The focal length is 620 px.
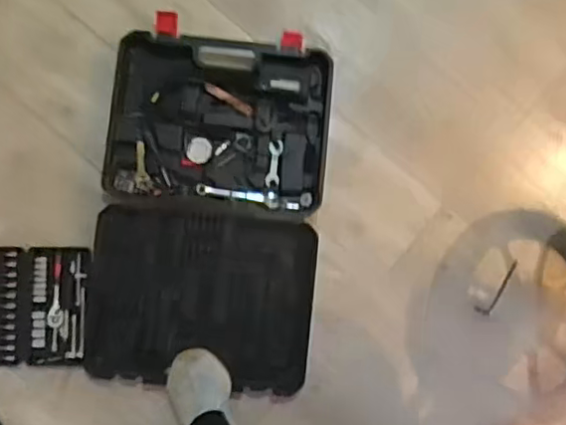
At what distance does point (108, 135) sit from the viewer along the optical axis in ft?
3.816

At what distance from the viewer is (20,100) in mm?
1189

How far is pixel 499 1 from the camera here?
1.156 metres

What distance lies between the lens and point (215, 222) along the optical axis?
1154 millimetres

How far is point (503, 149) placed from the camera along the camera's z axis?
119.6 cm

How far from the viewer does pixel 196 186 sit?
1.171 meters

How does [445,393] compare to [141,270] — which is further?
[445,393]

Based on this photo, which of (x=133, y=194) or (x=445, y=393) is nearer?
(x=133, y=194)

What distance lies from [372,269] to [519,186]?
32.7 cm

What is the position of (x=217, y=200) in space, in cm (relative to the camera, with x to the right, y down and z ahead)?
(-12.3, -2.2, 115.7)

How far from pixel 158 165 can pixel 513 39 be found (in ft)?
2.355

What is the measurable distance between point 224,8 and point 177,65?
14.6 cm

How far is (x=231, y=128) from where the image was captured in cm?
117.8

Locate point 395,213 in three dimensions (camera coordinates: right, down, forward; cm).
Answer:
(22.0, 0.2, 120.5)

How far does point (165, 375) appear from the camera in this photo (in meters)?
1.134

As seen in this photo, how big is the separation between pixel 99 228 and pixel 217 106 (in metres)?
0.317

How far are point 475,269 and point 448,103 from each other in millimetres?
329

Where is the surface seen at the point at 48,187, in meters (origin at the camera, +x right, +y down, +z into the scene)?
(-0.447, -0.047, 1.168)

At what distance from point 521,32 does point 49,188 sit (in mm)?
948

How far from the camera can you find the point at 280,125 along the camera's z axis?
1.179 meters
